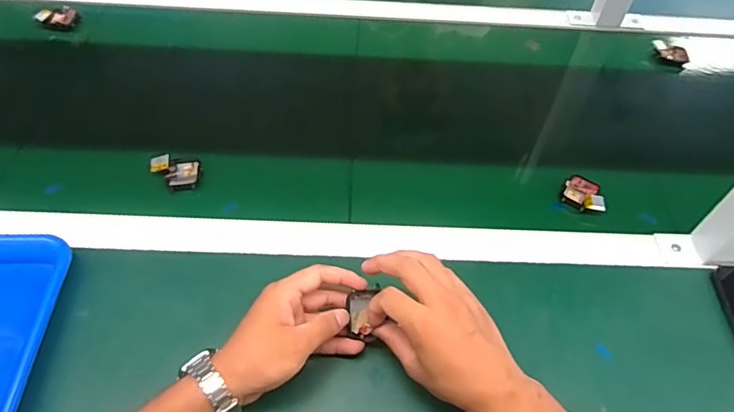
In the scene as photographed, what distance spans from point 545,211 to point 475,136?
2.443 ft

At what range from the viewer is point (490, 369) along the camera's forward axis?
375 mm

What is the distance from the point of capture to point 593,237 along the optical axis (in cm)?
54.4

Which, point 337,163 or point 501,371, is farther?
point 337,163

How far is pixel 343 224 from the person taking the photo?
21.79 inches

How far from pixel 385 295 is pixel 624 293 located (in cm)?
26.3

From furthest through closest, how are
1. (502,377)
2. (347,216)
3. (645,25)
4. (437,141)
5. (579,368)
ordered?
(437,141) → (645,25) → (347,216) → (579,368) → (502,377)

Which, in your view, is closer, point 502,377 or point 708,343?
point 502,377

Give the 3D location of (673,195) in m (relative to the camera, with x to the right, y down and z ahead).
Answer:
(0.343, -0.012, 0.559)

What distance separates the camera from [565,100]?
34.83 inches

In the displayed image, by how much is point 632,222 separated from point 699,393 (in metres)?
0.190

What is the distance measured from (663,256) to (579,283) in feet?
0.333

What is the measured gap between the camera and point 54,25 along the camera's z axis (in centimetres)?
72.7

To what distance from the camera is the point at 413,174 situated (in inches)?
23.45

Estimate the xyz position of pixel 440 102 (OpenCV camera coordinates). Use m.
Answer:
(0.183, -0.258, 1.262)

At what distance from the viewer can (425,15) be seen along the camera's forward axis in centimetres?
79.5

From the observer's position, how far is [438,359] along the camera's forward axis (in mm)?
375

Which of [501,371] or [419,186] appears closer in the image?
[501,371]

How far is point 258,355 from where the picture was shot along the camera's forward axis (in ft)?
1.259

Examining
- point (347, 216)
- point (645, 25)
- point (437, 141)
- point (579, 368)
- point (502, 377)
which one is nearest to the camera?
point (502, 377)

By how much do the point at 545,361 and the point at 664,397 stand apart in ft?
0.343

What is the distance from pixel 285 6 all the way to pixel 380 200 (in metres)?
0.385

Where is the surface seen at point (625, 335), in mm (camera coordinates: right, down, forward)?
(245, 122, 473)
